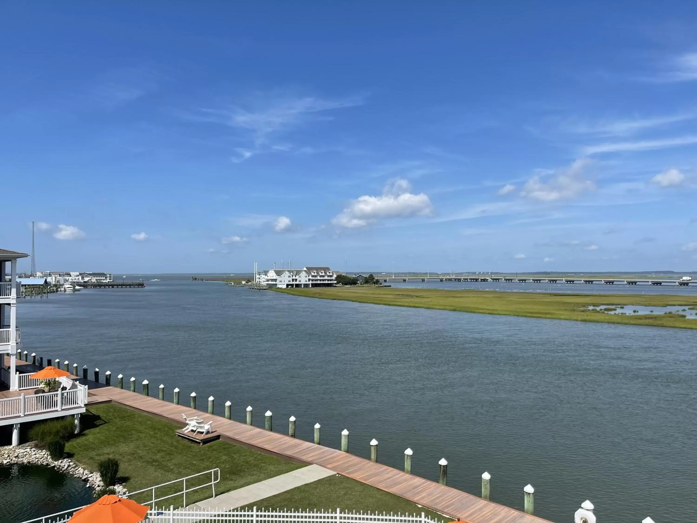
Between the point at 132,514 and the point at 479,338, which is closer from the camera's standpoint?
the point at 132,514

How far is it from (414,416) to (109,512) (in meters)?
21.8

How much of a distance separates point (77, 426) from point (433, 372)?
28.3 metres

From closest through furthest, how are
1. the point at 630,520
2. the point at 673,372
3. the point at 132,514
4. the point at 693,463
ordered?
the point at 132,514 < the point at 630,520 < the point at 693,463 < the point at 673,372

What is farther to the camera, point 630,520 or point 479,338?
point 479,338

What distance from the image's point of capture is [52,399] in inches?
986

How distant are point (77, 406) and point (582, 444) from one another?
2721 cm

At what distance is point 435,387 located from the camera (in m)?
37.9

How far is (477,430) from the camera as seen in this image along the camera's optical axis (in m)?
28.6

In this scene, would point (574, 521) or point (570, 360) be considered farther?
point (570, 360)

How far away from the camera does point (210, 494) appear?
59.0 ft

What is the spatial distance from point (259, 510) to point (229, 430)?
8.66m

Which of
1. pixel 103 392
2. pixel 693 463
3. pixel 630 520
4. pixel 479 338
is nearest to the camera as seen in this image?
pixel 630 520

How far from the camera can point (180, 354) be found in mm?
51844

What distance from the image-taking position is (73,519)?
40.3 feet

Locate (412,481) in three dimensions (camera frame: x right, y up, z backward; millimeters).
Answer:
(2493, -8626, -18922)

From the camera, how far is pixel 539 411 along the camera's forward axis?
32.3 metres

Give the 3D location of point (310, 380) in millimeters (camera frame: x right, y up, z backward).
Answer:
(-3186, -9889, -40219)

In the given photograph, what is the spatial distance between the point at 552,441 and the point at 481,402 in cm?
741

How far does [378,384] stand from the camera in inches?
1531

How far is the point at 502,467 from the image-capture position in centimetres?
2353

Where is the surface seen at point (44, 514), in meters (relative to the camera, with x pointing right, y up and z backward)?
(-11.59, -9.65, -18.42)

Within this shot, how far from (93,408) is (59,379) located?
12.9 ft
